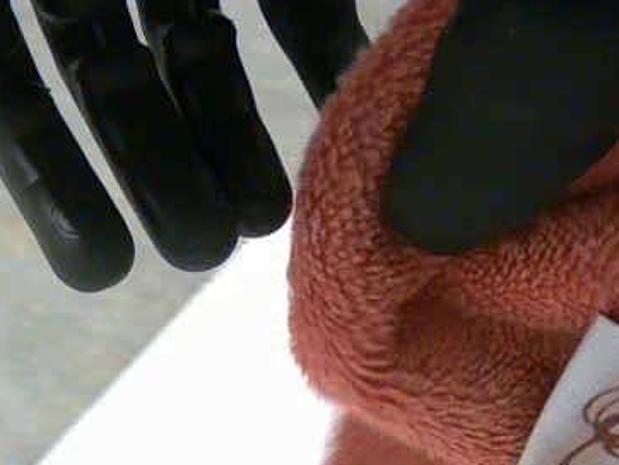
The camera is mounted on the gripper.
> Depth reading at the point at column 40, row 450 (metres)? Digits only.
0.584
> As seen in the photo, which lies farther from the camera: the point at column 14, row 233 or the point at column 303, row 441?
point at column 14, row 233
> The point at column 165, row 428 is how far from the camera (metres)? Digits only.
0.437
